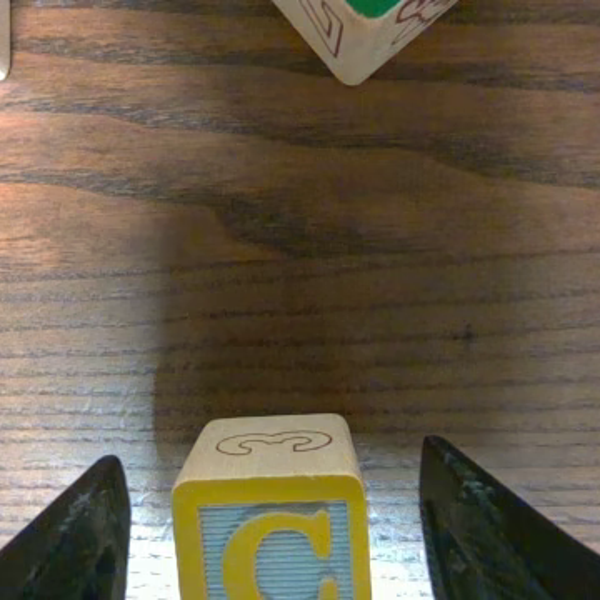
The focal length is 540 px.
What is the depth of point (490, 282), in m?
0.105
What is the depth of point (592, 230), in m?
0.103
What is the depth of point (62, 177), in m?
0.110
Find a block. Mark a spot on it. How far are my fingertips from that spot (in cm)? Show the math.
Where the fingertips would meet: at (256, 495), depth ≈ 9.5 cm
Block: at (269, 505), depth ≈ 7.9 cm
Forward = object depth − fingertip depth = 7.9 − 9.5 = -1.6 cm
Right of the fingertips ≈ 0.2 cm
Down from the fingertips ≈ -0.4 cm
Distance = √(forward² + right² + down²) = √((-1.6)² + 0.2² + (-0.4)²) = 1.7 cm
